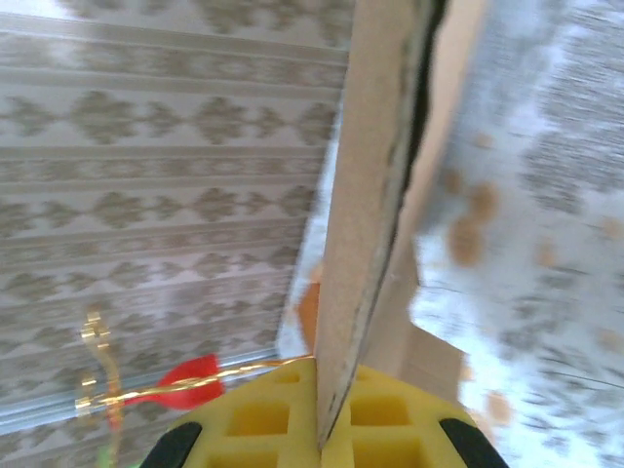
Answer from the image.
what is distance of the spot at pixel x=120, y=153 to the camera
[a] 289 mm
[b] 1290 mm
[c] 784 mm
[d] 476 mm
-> [d]
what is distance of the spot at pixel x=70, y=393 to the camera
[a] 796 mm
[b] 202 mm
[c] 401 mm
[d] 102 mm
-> [a]
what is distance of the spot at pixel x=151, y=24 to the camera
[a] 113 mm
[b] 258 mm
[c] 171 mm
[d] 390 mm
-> [d]
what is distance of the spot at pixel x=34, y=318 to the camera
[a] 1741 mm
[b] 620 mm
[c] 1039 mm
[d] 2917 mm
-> [b]
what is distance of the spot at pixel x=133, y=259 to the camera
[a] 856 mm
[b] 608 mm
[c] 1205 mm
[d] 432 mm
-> [b]
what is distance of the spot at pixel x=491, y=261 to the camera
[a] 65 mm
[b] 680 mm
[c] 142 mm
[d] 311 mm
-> [d]
